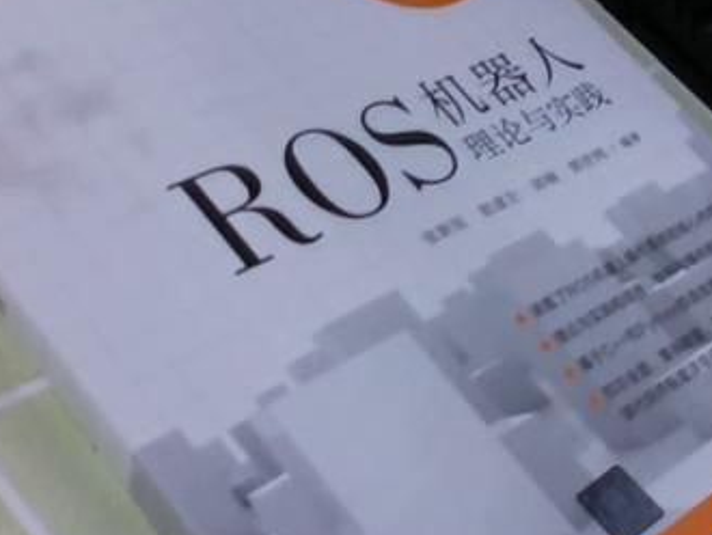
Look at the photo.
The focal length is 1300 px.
What's the distance from my viewpoint to the spot at column 190, row 242?
a: 85 mm
b: 194 mm
c: 129 mm
d: 294 mm
d
From the camera's point of view, which is nearer: the spot at column 22, row 193 or the spot at column 674, row 134?
a: the spot at column 22, row 193
b: the spot at column 674, row 134
a
If I'm looking through this camera, how far away is the spot at column 169, row 255?
a: 196 mm
b: 290 mm
b
how far away is the spot at column 184, row 275 from the camera in this shot
a: 63 mm
b: 288 mm
c: 618 mm
d: 134 mm
b
Give me the depth of the spot at column 115, row 76.
a: 174 mm
b: 95 mm
c: 318 mm
c
Tell me how far it is between the spot at column 115, row 76 and the spot at column 674, row 134.
a: 152 mm
b: 96 mm
c: 60 mm
a
